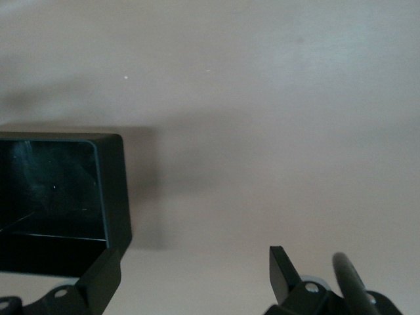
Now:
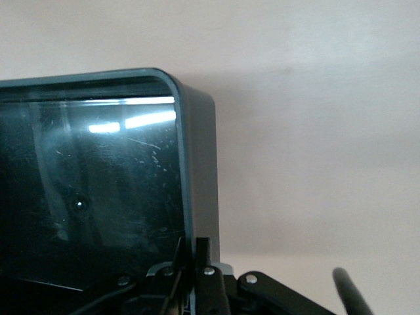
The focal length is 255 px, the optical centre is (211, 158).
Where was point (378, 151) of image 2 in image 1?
[389, 98]
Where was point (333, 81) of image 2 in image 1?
[344, 43]
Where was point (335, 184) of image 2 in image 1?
[354, 130]
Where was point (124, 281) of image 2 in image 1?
on the gripper
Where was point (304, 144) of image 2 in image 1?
[325, 98]
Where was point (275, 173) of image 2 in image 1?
[303, 126]
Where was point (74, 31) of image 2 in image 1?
[132, 24]
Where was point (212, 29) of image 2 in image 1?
[243, 11]
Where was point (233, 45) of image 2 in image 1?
[261, 22]
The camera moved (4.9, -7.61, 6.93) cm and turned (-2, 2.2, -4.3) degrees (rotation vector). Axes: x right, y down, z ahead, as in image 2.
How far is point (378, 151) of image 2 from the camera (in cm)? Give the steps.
In image 1: (389, 98)
Lens distortion: small
Without the rotation = (389, 98) rotated by (2, -2.2, 4.3) degrees = (380, 103)
Parallax in y = 103 - 151 = -48 px
Pixels from centre = 103 - 158 = -55 px
Depth = (focal length * move down - pixels from centre * move ahead) / parallax = (255 * (-7.61) - (-55) * 6.93) / (-48) = (-1940.55 - (-381.15)) / (-48) = -1559.4 / (-48) = 32.5 cm
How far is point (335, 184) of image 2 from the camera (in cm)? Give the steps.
In image 1: (354, 130)
Lens distortion: small
Without the rotation = (354, 130) rotated by (2, -2.2, 4.3) degrees = (344, 132)
Parallax in y = 132 - 184 = -52 px
Pixels from centre = 132 - 158 = -26 px
Depth = (focal length * move down - pixels from centre * move ahead) / parallax = (255 * (-7.61) - (-26) * 6.93) / (-52) = (-1940.55 - (-180.18)) / (-52) = -1760.37 / (-52) = 33.9 cm
